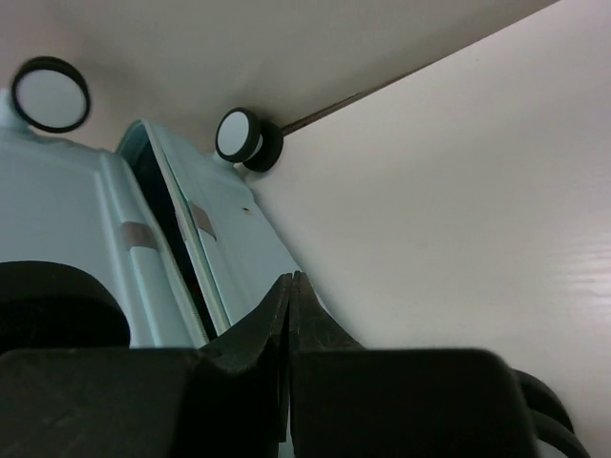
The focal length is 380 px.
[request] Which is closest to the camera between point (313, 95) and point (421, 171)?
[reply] point (421, 171)
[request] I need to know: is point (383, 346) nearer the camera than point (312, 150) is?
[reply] yes
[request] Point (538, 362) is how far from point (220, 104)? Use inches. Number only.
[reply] 13.5
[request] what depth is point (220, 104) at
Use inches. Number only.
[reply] 15.0
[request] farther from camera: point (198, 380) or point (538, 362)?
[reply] point (538, 362)
